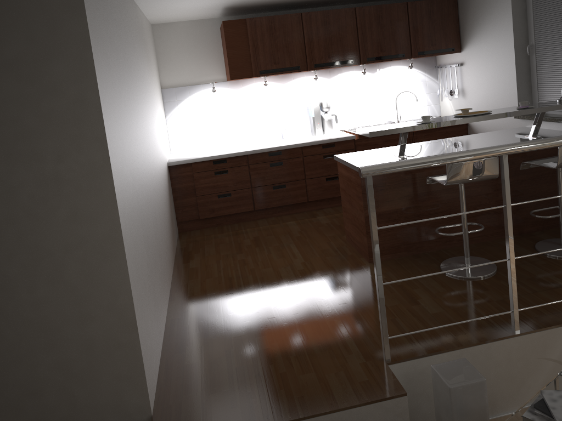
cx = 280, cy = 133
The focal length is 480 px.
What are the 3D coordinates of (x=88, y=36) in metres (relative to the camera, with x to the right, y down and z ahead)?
(-0.85, -0.43, 2.12)

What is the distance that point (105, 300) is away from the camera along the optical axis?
224 centimetres

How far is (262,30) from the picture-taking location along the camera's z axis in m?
5.19

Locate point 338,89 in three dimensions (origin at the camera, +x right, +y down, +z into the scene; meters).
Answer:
(0.72, -0.55, 6.04)

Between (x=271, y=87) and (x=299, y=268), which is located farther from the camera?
(x=271, y=87)

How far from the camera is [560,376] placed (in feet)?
7.64

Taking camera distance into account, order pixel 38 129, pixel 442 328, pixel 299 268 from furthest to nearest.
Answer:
pixel 299 268, pixel 442 328, pixel 38 129

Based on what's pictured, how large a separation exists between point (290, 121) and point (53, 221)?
401cm

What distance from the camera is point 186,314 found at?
3328 millimetres

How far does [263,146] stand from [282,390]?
10.9ft

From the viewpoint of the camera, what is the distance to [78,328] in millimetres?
2231

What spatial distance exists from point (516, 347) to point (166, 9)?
13.1 ft

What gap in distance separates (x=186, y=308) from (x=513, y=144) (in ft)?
7.91

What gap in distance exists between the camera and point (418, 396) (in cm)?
256

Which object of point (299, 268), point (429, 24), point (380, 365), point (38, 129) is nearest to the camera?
point (38, 129)

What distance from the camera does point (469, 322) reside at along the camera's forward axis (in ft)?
9.20

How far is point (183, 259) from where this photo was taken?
4446mm

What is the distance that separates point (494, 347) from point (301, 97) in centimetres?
384

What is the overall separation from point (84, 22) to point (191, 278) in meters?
2.51

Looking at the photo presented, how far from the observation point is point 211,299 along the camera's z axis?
3.53 metres

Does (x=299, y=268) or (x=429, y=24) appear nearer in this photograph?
(x=299, y=268)

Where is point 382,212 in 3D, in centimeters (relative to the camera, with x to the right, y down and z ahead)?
(80, 63, 381)

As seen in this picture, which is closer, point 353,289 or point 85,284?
point 85,284
